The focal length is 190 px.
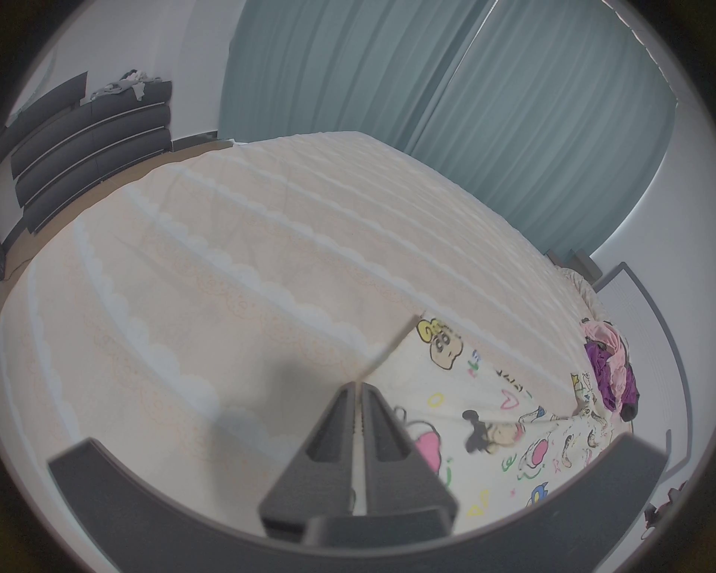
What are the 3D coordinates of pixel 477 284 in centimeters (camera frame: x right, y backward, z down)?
(17.1, -24.6, -0.2)

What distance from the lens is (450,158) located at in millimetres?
1012

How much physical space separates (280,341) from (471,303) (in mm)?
210

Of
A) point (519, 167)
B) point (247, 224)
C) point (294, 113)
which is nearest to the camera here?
point (247, 224)

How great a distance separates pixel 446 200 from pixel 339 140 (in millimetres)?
380

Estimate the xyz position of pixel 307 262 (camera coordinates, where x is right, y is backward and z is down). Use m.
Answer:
(-0.042, -0.158, -0.020)

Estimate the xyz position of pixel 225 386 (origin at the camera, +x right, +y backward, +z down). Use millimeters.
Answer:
(-69, -83, 53)

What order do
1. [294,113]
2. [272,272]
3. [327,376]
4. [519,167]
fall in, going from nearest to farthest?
[327,376] → [272,272] → [519,167] → [294,113]

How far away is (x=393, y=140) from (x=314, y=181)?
115.1 cm

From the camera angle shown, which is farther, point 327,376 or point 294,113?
point 294,113

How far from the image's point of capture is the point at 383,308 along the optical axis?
0.156 m

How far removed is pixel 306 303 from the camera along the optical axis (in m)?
0.133

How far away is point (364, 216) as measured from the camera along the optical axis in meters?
0.244

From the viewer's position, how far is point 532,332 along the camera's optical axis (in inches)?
9.27

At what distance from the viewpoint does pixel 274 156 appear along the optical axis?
0.285 metres

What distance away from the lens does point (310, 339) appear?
0.388ft

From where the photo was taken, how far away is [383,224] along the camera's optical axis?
247 mm

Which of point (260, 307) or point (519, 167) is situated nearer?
point (260, 307)

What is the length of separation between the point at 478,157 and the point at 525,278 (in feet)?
3.381

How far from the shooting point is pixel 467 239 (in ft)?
1.146

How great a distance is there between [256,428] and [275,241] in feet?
0.457

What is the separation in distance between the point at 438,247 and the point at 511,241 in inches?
20.62

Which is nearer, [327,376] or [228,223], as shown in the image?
[327,376]
